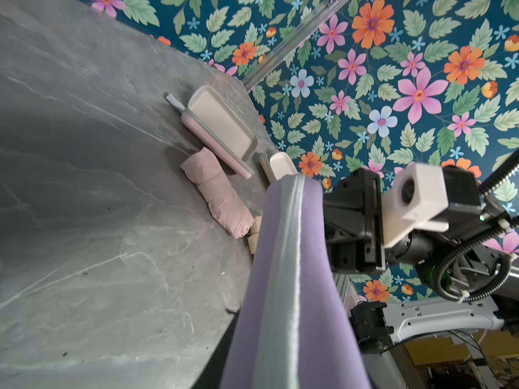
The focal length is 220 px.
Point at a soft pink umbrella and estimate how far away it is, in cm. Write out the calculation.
Location: (215, 191)
Opposite edges: (193, 154), (245, 234)
Apparent size = √((245 - 193)² + (234 - 154)²) = 95 px
True size ≈ 15.6 cm
Depth = focal length · true size / apparent size = 220 · 15.6 / 95 = 36.1 cm
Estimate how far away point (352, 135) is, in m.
0.75
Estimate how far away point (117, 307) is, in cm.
22.8
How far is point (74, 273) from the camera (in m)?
0.21
